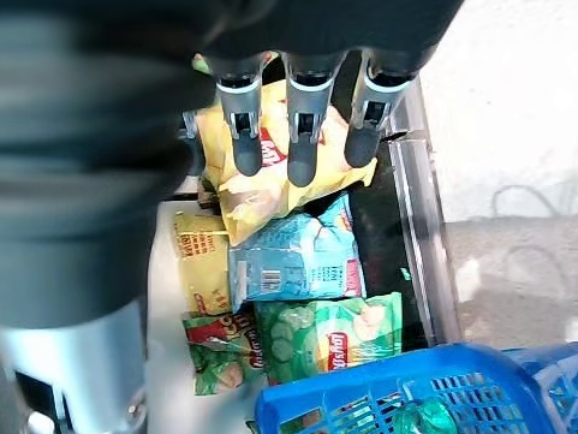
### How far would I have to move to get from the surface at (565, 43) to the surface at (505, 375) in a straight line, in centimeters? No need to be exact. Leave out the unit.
52

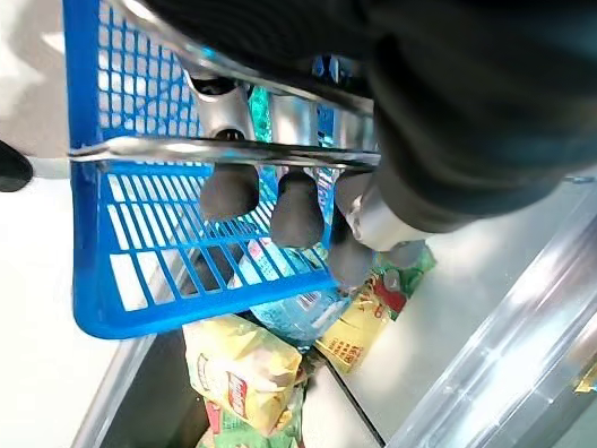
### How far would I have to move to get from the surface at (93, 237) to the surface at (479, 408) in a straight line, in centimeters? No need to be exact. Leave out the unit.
27

